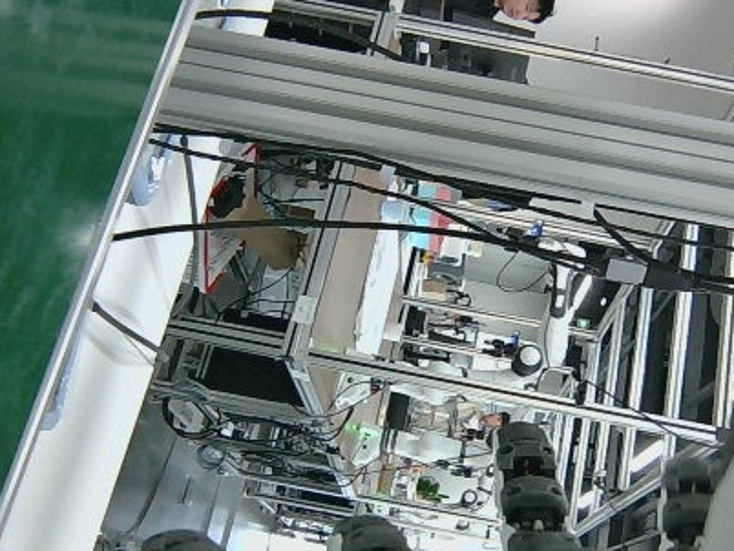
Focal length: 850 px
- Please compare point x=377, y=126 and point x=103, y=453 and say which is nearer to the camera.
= point x=377, y=126
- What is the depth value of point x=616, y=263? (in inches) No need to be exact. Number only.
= 21
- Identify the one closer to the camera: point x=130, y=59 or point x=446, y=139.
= point x=130, y=59
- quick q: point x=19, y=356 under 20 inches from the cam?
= Yes
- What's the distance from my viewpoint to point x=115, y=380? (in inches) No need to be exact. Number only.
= 42
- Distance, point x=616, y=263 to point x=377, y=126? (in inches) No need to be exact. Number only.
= 7
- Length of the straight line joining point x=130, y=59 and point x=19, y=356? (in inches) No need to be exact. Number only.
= 5
